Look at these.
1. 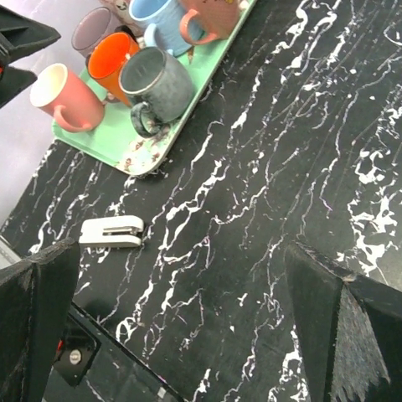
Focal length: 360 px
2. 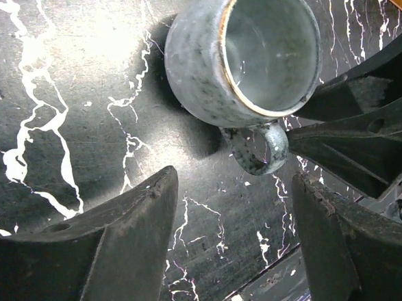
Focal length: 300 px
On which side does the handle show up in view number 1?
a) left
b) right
a
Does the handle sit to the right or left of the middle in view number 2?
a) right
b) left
a
